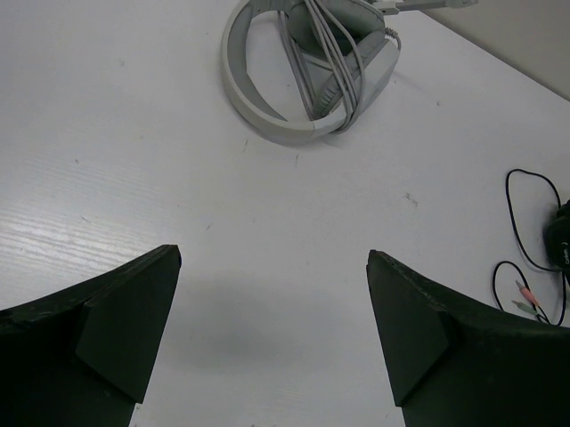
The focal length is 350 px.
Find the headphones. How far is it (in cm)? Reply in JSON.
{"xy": [312, 22], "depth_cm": 37.4}
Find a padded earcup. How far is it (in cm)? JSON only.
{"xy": [329, 95], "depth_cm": 38.3}
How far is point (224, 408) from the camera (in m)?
0.347
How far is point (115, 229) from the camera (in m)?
0.336
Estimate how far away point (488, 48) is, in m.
0.590
